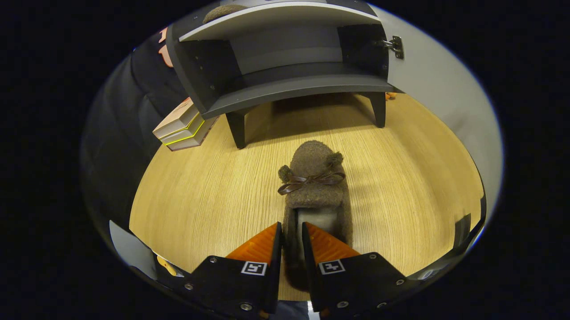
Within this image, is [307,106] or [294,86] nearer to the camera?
[294,86]

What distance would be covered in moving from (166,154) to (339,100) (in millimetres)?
577

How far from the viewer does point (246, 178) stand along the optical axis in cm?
23.3

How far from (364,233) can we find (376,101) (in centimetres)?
27.1

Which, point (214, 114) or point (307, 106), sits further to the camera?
point (307, 106)

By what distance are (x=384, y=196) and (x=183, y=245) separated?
34.3cm

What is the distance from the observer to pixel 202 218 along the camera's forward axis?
20.0cm

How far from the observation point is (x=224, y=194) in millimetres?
221

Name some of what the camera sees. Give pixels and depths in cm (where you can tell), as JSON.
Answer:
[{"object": "brown fuzzy shoe", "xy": [314, 182]}, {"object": "wooden tabletop", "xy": [200, 196], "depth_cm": 22.8}, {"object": "shoe cabinet", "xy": [285, 90], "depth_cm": 17.7}]

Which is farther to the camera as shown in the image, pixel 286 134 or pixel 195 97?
pixel 286 134

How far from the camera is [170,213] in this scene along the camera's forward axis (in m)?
0.22

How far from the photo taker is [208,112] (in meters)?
0.19

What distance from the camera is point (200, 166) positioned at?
0.919 feet

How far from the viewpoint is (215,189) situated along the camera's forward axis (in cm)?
23.1

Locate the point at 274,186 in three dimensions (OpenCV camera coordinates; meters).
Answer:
(-0.021, 0.036, 0.213)

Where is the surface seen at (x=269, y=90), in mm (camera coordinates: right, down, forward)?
(-30, -129, 189)

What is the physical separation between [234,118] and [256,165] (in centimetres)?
10.6

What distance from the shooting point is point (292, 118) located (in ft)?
1.03
